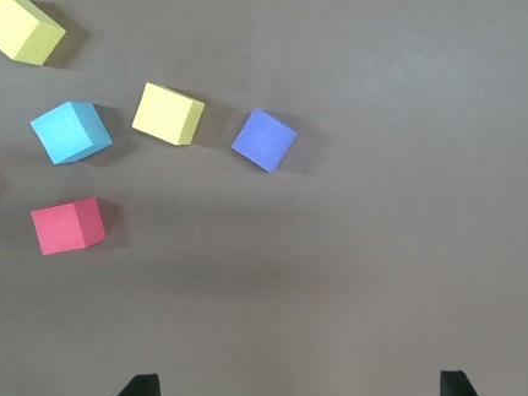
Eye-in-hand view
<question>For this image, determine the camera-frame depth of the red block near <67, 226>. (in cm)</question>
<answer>61.8 centimeters</answer>
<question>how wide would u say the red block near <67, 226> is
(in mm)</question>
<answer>59 millimeters</answer>
